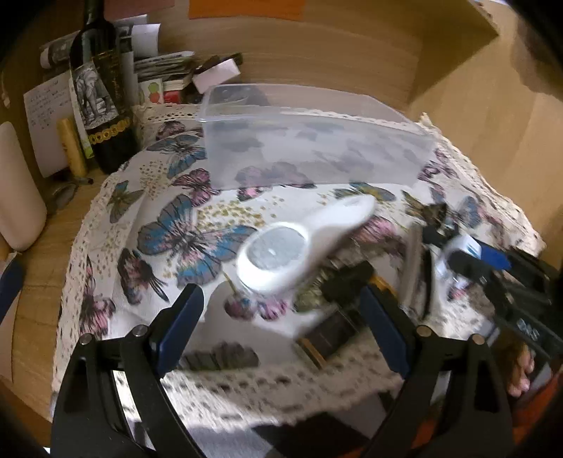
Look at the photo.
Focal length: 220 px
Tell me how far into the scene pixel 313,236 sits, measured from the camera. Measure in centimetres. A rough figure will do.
13 centimetres.
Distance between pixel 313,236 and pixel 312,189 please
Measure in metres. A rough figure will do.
0.10 metres.
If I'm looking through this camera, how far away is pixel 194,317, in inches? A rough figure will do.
4 inches.
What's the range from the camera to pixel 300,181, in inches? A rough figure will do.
8 inches.
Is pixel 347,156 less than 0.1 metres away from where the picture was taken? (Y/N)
N.
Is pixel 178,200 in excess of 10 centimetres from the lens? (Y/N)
Y.
